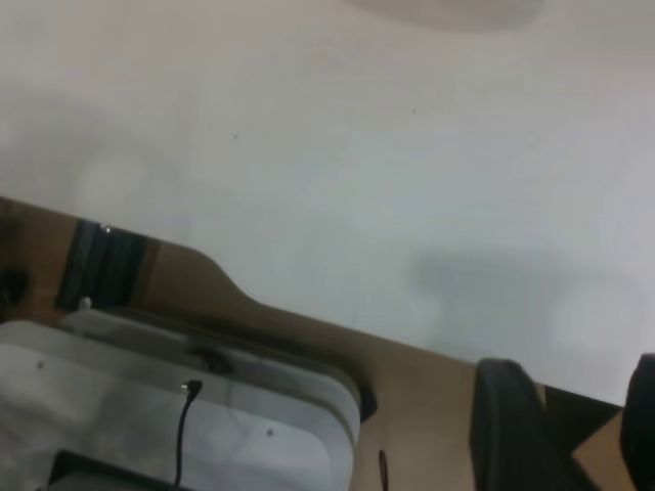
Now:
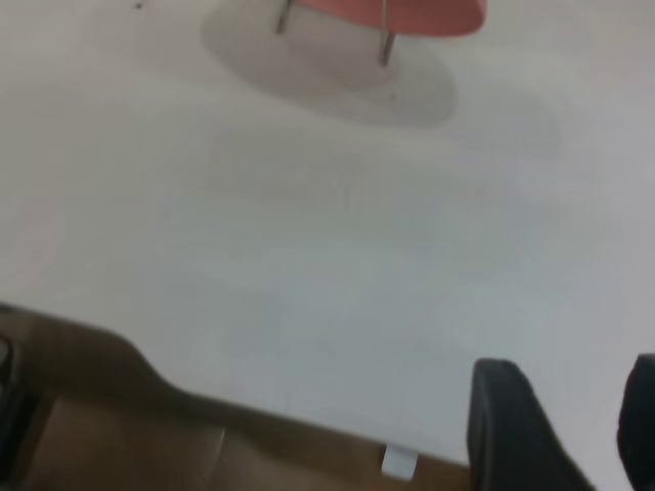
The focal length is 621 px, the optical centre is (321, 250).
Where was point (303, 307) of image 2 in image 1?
[371, 229]
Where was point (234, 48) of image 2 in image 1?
out of view
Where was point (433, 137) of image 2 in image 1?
[518, 34]
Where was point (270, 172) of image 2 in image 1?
[338, 84]
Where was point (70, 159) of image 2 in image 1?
[140, 77]
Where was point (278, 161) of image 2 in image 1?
[346, 71]
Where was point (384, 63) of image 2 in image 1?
out of view
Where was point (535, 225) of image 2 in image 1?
[624, 137]
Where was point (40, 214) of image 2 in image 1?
[120, 137]
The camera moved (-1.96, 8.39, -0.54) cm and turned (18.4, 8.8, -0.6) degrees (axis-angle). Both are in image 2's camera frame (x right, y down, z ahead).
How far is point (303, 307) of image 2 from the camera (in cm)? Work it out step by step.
Same point in image 1: (371, 229)
Lens distortion: small
With the camera's turn undone = (371, 229) rotated by (-18.4, -8.8, 0.6) degrees = (274, 434)
Disparity in y = 434 - 307 = 127 px
Pixels from centre = 434 - 250 = 184 px
Depth = (focal length · move down - pixels from centre · move ahead) / disparity = (621 · 8.39 - 184 · (-0.54)) / 127 = (5210.19 - (-99.36)) / 127 = 5309.55 / 127 = 41.8 cm
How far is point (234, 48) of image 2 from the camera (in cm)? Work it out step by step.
Same point in image 1: out of view, so can't triangulate
Estimated depth ≈ 48.2 cm
